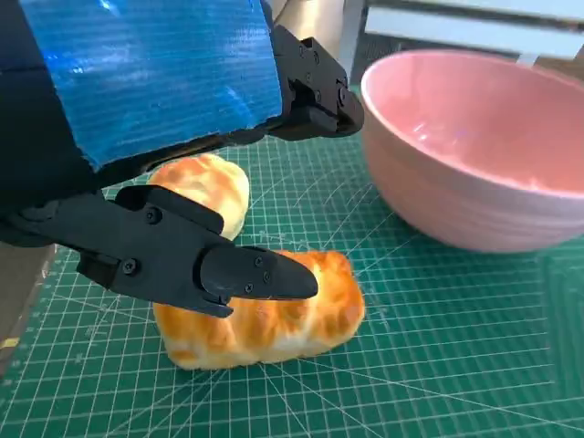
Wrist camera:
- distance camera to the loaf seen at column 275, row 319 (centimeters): 17.1
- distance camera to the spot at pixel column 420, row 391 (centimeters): 19.5
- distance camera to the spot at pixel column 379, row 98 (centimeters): 26.7
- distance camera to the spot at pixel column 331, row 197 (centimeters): 30.6
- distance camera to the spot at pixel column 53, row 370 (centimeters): 18.5
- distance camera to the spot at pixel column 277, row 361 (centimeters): 19.9
